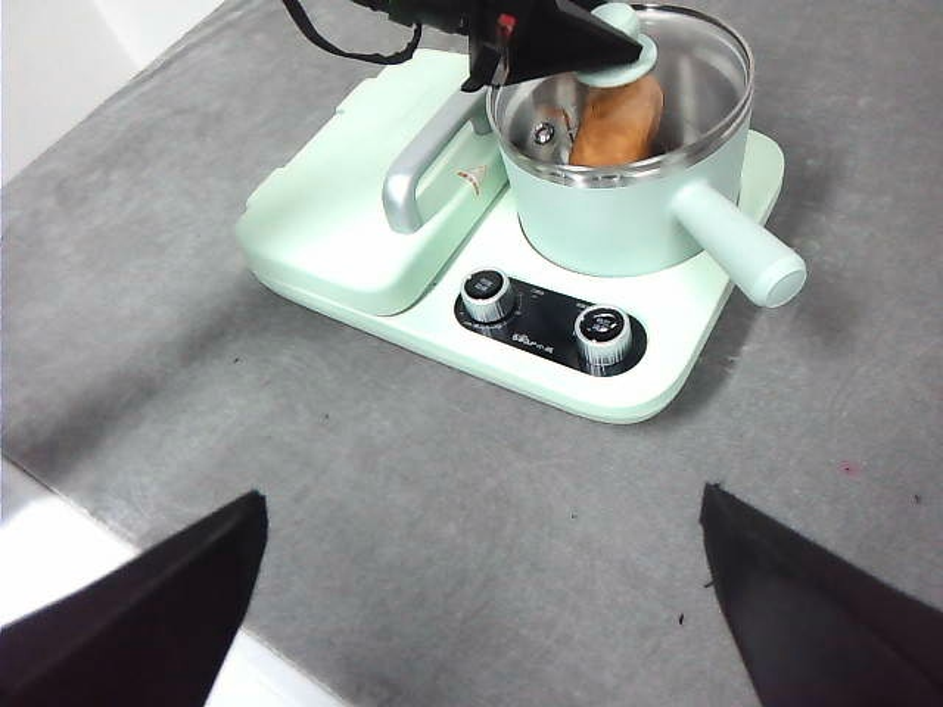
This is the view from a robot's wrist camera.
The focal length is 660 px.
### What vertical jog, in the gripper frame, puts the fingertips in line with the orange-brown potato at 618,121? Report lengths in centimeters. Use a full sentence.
For the arm to point straight at the orange-brown potato at 618,121, its up/down shift in the gripper's own frame is 5.6 cm up.

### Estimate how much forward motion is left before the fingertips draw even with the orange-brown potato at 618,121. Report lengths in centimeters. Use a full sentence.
Depth-wise, along the approach, the orange-brown potato at 618,121 lies in front of the fingers by 31.8 cm.

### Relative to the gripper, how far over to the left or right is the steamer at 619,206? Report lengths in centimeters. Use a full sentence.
The left/right displacement of the steamer at 619,206 relative to the tool tip is 7.8 cm right.

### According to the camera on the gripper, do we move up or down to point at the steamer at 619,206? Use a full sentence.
Per the wrist feed, pointing the jaws at the steamer at 619,206 needs a move up.

